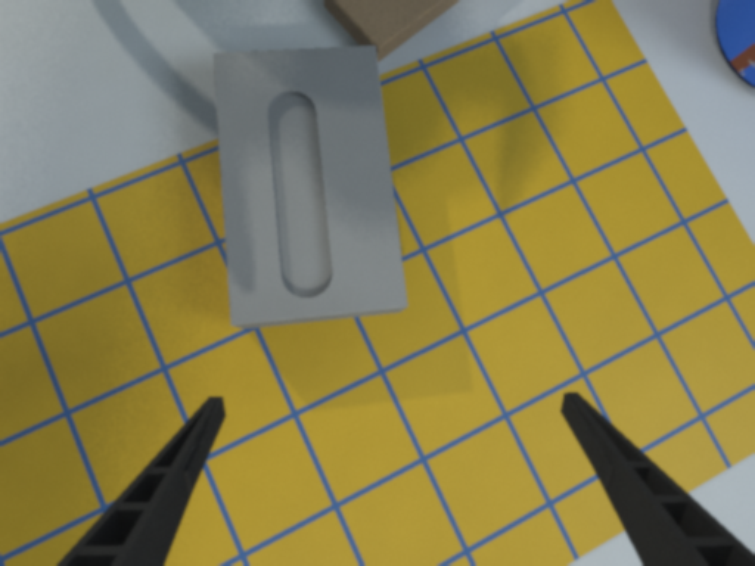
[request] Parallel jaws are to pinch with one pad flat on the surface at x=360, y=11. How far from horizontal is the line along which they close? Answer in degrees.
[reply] 90 degrees
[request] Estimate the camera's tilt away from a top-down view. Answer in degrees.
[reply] 10 degrees
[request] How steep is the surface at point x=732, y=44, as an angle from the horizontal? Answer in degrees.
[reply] 90 degrees
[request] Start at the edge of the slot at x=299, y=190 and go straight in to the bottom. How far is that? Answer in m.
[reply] 0.004 metres
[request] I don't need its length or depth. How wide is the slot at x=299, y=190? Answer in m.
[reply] 0.020 metres
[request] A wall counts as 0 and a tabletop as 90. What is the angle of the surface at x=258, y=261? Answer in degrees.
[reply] 90 degrees
